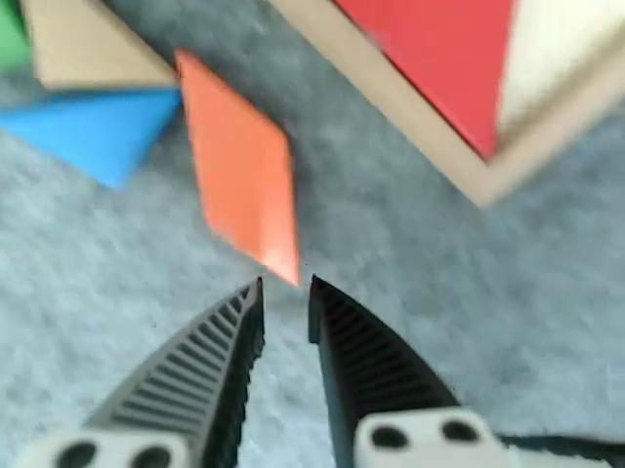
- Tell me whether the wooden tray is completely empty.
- No
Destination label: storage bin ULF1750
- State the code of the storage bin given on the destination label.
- ULF1750
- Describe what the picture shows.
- A gripper with dark ridged fingers is near an orange parallelogram on a mottled grey surface, with other colourful flat pieces to the upper left and a wooden tray holding pieces at the upper right.
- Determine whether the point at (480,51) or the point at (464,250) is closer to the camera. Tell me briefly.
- I'd say the point at (480,51).
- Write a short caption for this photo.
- Gripper reaching for tangram pieces
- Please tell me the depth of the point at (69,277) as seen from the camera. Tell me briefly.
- It's about 0.148 meters away.
